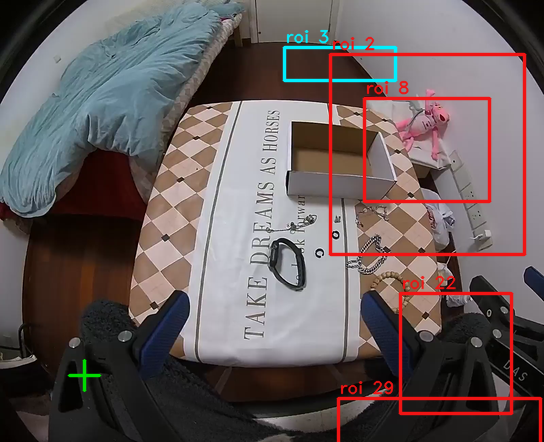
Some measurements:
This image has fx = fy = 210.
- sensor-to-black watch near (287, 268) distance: 0.31 m.
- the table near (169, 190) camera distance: 0.37 m.
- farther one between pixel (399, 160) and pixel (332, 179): Pixel (399, 160).
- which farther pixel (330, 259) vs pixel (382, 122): Pixel (382, 122).
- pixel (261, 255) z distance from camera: 0.32 m.
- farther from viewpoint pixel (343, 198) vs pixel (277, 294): Pixel (343, 198).
